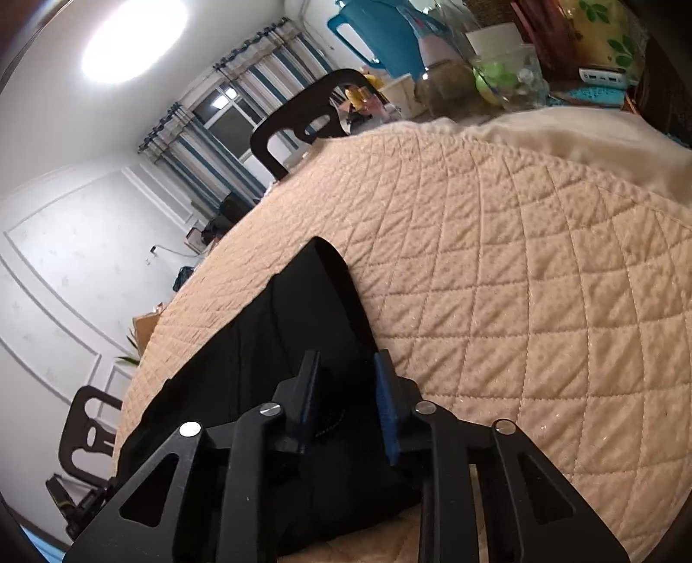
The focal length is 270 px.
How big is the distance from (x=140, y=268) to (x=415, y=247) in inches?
110.51

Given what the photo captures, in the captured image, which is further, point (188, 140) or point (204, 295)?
point (188, 140)

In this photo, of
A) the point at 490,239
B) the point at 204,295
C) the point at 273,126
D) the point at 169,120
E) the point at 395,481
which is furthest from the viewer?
the point at 169,120

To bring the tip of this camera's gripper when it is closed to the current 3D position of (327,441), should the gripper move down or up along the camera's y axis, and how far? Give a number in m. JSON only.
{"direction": "down", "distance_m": 0.043}

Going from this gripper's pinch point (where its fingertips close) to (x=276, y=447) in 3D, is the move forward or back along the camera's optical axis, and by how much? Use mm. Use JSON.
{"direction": "back", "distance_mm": 65}

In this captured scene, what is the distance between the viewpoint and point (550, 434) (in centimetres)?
6.8

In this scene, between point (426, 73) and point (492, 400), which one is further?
point (426, 73)

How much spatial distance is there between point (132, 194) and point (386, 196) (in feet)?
12.26

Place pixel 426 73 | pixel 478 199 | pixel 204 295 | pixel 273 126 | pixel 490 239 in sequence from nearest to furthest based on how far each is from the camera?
pixel 490 239, pixel 478 199, pixel 426 73, pixel 204 295, pixel 273 126

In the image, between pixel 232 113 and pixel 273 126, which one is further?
pixel 232 113

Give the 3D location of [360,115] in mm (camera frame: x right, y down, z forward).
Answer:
(145, -1528, 1986)

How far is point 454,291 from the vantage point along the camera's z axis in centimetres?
14.4

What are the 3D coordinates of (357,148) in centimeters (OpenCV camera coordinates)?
(2.3, -23.6, 40.5)

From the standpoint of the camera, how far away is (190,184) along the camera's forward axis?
143.59 inches

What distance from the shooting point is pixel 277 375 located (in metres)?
0.18

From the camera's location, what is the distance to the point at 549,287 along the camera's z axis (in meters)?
0.10

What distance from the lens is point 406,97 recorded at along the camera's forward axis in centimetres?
38.4

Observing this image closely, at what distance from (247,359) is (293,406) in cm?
14.9

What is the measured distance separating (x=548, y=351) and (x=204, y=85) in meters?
4.75

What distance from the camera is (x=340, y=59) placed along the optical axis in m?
2.87

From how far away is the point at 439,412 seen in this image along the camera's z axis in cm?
7.3

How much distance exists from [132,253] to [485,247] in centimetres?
295.4

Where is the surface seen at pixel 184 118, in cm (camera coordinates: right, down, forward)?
(-249.7, -266.9, 297.8)

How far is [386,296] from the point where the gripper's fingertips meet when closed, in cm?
6.3

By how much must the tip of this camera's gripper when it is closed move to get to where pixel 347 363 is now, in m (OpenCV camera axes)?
(0.001, 0.003, 0.011)

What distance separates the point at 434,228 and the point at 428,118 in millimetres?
320

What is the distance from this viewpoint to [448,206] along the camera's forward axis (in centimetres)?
19.0
